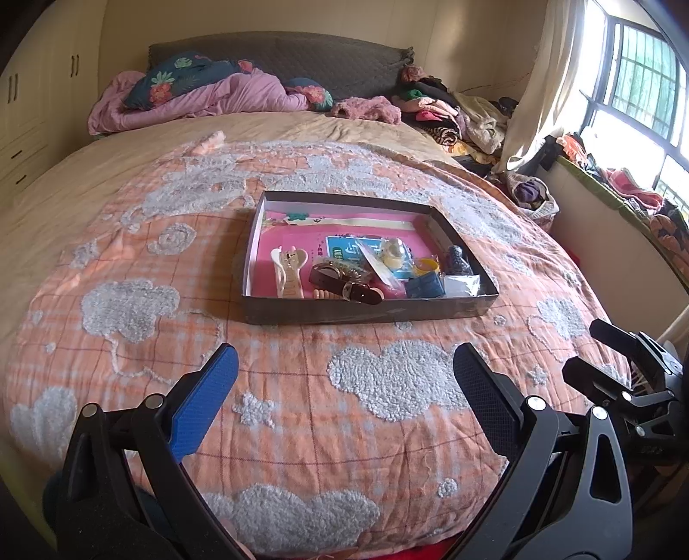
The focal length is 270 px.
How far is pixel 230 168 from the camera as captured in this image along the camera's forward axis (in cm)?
53.1

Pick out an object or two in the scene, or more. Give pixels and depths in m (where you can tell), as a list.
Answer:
- brown watch strap (345, 284): 0.253 m
- orange bedspread (129, 241): 0.297 m
- shallow dark box (370, 307)
- small clear jar (394, 253)

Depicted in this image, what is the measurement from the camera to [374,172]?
2.136 feet

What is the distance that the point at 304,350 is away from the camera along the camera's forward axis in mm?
245

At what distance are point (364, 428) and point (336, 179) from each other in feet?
1.58

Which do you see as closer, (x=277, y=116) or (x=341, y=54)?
(x=277, y=116)

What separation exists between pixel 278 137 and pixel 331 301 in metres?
0.78

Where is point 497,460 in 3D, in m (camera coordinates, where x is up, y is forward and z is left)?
(-0.186, 0.183, -0.154)

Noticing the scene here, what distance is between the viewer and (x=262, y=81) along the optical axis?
1125 millimetres

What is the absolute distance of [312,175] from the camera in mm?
547

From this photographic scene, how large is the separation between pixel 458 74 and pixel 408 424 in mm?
2651

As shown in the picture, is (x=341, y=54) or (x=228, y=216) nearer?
(x=228, y=216)

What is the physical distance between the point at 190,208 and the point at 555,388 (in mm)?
612

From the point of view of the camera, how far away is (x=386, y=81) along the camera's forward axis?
166.2 centimetres

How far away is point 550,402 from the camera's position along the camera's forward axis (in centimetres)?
22.5

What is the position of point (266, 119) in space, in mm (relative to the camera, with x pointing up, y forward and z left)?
(718, 1050, 357)

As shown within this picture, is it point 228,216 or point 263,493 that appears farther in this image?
point 228,216

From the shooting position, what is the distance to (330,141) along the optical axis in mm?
849
